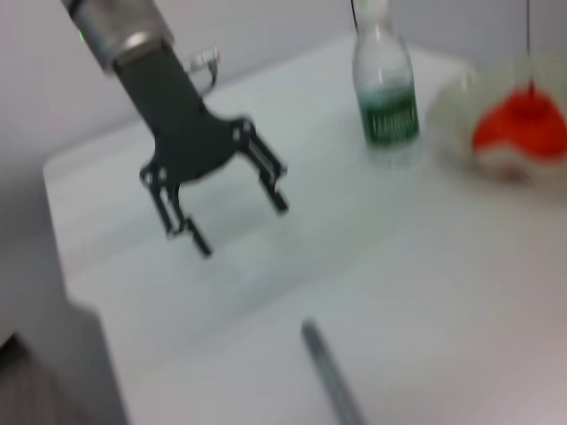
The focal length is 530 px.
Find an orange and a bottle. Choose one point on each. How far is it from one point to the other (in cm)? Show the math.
Orange: at (518, 133), depth ≈ 49.5 cm
Bottle: at (383, 84), depth ≈ 52.8 cm
Offset across the image ≈ 12.9 cm
Depth offset = 52.8 − 49.5 = 3.3 cm
Total distance = √(offset across the image² + depth offset²) = √(12.9² + 3.3²) = 13.3 cm
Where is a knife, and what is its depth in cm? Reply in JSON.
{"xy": [332, 382], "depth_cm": 37.8}
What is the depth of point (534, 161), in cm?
45.2
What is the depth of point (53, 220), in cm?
69.5
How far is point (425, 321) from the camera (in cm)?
40.4
